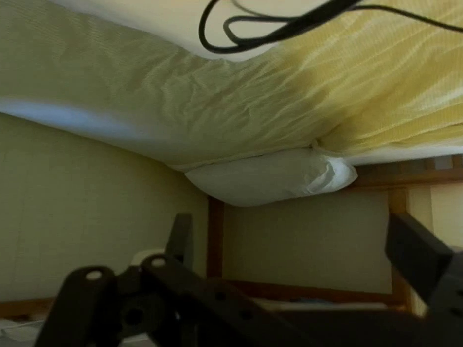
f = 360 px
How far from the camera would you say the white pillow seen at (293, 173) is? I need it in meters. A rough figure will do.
Its depth is about 1.36m.

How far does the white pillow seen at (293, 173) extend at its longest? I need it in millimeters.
Approximately 638mm.

